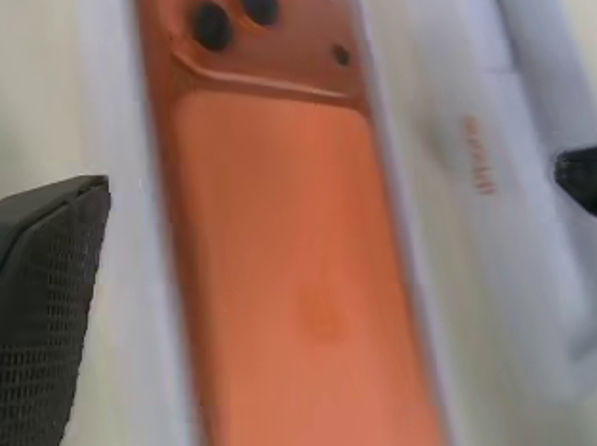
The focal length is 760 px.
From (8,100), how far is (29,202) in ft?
0.303

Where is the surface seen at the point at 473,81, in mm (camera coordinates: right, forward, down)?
(71, 301, -58)

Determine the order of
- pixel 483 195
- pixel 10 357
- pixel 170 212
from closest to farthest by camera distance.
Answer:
pixel 10 357 → pixel 170 212 → pixel 483 195

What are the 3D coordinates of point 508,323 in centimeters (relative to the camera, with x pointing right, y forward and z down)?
(8.0, 29.2, 3.8)

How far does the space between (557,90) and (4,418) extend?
329 mm

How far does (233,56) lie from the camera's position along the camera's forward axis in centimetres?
18.7

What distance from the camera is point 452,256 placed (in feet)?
0.918

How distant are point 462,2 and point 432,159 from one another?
70mm

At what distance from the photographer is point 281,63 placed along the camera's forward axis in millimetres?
200

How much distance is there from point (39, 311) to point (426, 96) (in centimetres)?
23.9

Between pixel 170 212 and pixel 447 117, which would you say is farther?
pixel 447 117

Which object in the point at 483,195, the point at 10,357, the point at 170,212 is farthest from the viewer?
the point at 483,195

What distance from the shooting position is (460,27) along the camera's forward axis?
0.303 m

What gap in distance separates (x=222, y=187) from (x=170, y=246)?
20 millimetres

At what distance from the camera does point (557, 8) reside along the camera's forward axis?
352mm

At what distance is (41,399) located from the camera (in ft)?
0.259

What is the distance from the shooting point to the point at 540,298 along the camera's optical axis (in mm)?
304

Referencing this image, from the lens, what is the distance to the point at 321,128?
0.207 m

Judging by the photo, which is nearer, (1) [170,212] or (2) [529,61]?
(1) [170,212]

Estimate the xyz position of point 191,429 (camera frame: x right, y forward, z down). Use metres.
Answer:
(-0.022, 0.159, 0.042)

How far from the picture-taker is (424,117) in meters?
0.292

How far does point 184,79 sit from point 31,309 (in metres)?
0.107

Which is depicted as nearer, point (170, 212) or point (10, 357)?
point (10, 357)
